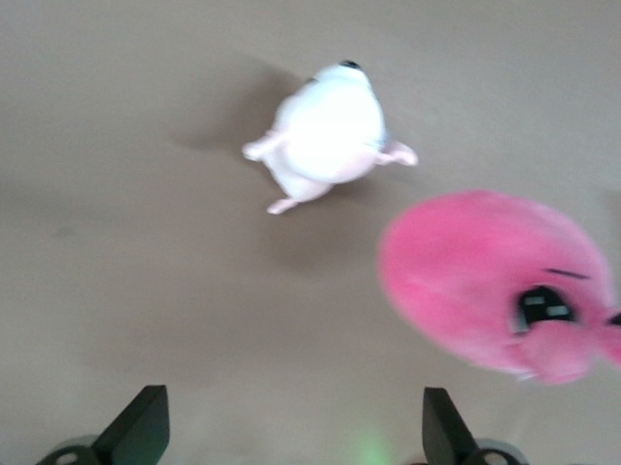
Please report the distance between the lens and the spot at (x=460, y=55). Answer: 56.1 centimetres
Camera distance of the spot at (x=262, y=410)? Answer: 64.8 centimetres
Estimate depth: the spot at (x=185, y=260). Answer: 55.7 centimetres
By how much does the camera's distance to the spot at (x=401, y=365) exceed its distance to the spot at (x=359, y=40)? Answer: 15.4 centimetres
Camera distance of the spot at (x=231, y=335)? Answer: 60.1 centimetres
